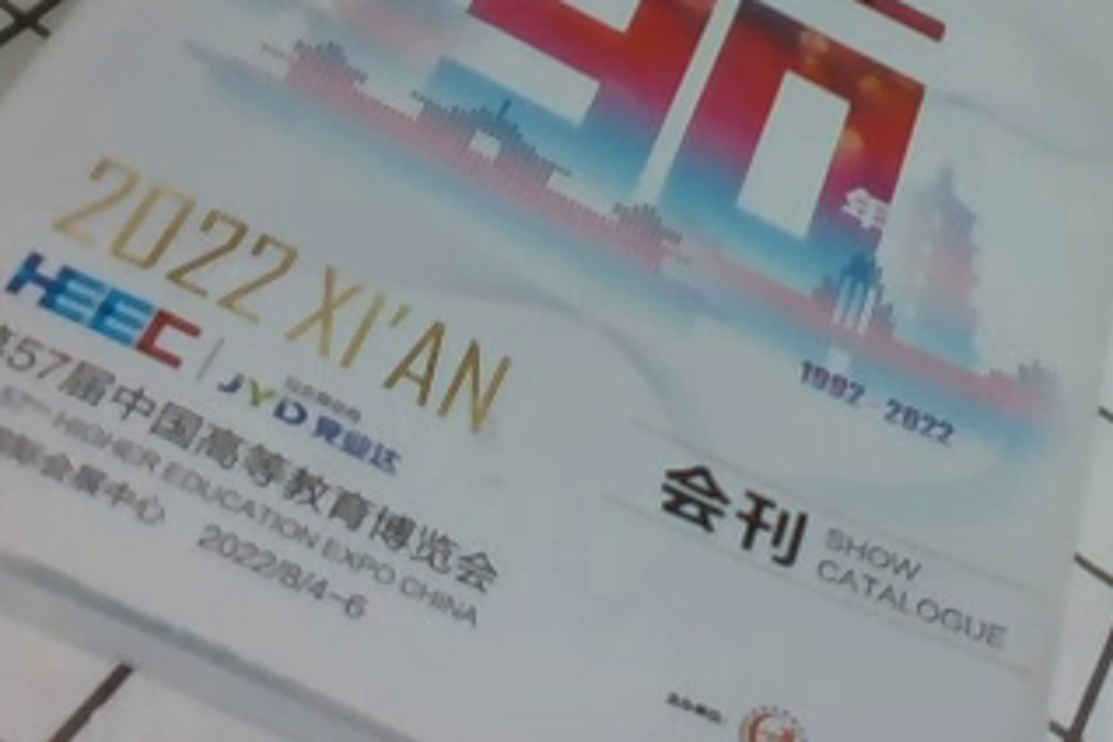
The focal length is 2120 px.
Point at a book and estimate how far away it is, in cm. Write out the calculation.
Position in the image: (502, 323)
Endpoints: (64, 29), (1080, 483)
Apparent span = √((1080 - 64)² + (483 - 29)²) = 1113 px
Physical span ≈ 21.3 cm
Depth = focal length · physical span / apparent span = 2120 · 21.3 / 1113 = 40.6 cm
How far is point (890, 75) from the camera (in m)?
0.482
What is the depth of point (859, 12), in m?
0.492
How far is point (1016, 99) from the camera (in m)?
0.495
